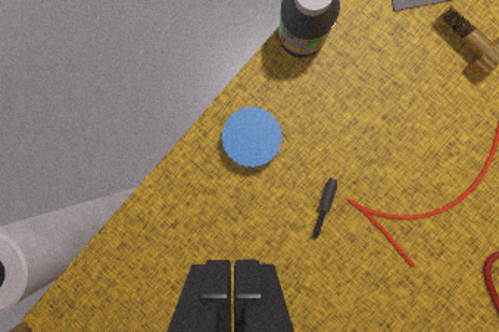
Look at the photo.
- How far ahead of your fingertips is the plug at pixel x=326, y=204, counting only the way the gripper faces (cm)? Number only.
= 28.1
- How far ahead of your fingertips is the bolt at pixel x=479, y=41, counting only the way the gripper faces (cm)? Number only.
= 29.3
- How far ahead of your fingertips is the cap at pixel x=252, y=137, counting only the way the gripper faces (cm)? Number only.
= 28.7
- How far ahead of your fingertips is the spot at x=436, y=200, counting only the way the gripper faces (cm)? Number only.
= 28.6
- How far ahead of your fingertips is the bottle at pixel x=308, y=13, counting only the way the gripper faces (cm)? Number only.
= 23.1
